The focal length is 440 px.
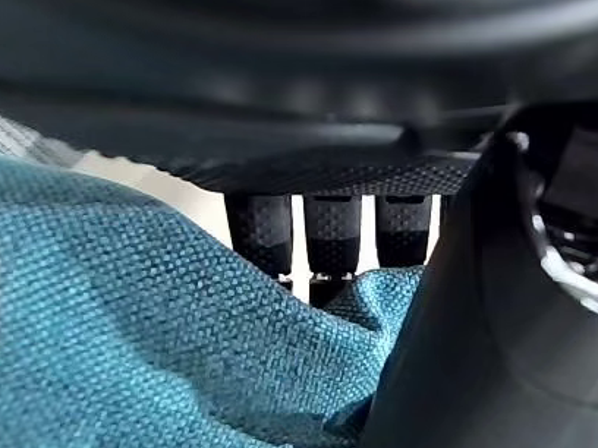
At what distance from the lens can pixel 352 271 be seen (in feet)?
0.478

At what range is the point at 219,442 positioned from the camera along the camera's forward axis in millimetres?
88

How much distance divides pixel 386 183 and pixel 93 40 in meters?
0.056

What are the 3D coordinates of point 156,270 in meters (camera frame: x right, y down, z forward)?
(-0.028, 0.010, 0.098)

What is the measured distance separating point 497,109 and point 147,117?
0.164 ft

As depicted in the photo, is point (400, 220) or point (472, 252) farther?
point (400, 220)

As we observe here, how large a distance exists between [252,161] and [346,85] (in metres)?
0.034

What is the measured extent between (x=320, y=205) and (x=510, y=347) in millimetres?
76

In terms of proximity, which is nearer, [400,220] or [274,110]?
[274,110]

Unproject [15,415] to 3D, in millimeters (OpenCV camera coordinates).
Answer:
(-55, 38, 99)

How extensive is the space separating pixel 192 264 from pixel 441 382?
5.7 centimetres

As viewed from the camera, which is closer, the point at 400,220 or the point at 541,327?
the point at 541,327

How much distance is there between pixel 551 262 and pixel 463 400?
2.5 cm

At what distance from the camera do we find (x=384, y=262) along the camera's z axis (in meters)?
0.141

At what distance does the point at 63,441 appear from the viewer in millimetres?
96

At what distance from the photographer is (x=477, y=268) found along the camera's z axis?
2.46 inches

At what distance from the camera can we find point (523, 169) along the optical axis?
63mm

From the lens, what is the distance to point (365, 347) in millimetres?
99

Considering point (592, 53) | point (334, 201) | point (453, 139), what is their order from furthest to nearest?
point (334, 201)
point (453, 139)
point (592, 53)

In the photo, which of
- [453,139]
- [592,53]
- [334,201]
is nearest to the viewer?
[592,53]

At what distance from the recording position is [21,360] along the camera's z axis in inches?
4.05

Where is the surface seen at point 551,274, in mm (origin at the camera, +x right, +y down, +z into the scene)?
(33, 7, 54)

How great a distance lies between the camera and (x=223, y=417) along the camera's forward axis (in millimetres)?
89
